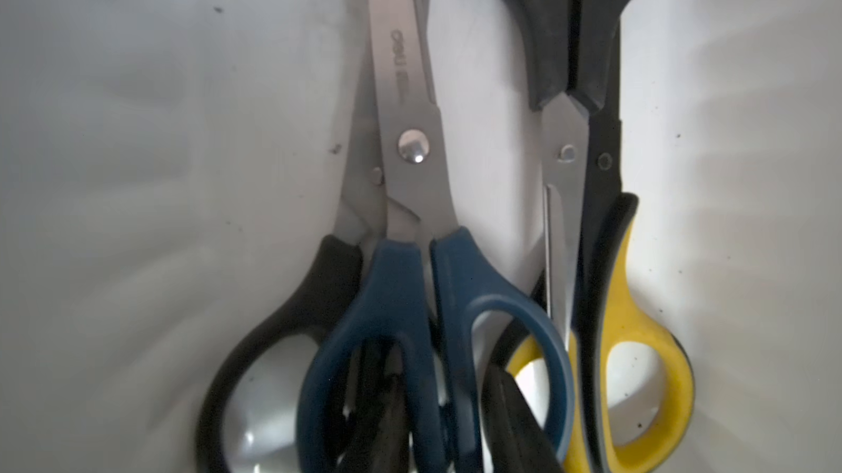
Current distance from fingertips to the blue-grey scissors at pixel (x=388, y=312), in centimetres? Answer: 3.1 cm
